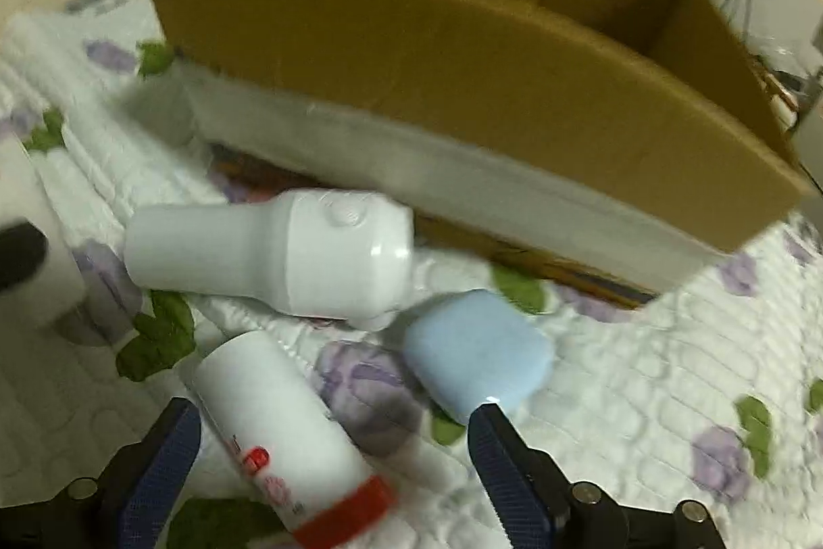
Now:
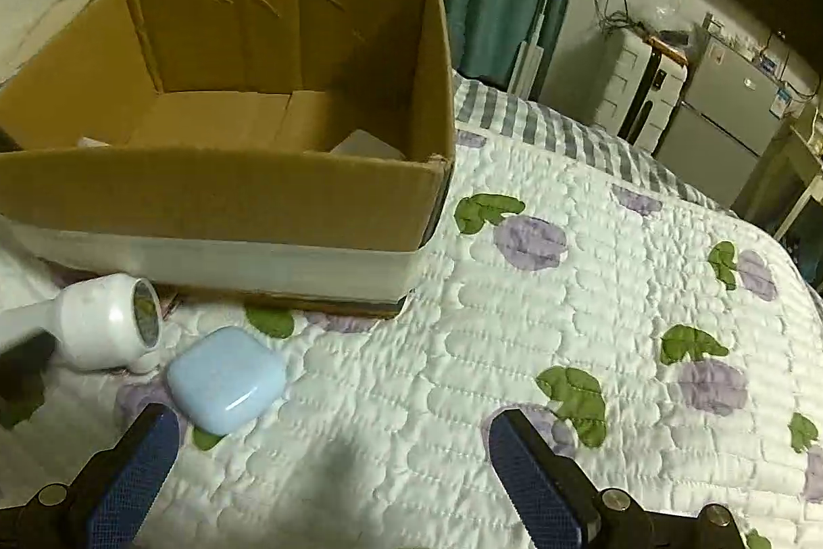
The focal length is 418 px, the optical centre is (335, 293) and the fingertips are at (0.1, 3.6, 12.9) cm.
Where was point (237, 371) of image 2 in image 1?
[507, 347]
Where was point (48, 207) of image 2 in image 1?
[301, 63]
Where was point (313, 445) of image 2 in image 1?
[563, 446]
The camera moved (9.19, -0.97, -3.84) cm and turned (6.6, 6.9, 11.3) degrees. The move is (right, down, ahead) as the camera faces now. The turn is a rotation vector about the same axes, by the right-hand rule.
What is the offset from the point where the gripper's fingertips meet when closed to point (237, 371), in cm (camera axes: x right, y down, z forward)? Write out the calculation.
Match in image 1: (507, 347)
Lens distortion: small
Corrected for the turn = (507, 347) rotated by (-6.6, -6.9, -11.3) degrees = (465, 364)
Shift in x = 465 - 237 = 228 px
Pixels from centre = 465 - 335 = 130 px
Depth = (focal length × move right - pixels from centre × move ahead) / shift = (418 × 9.19 - 130 × (-3.84)) / 228 = (3841.42 - (-499.2)) / 228 = 4340.62 / 228 = 19.0 cm
Right of the camera ≈ -4.6 cm
Down from the camera ≈ 3.7 cm
Offset = (right, down, depth) - fingertips = (-4.6, 3.7, 19.0) - (0.1, 3.6, 12.9) = (-4.7, 0.1, 6.1) cm
Would closing now pinch that exact spot? no
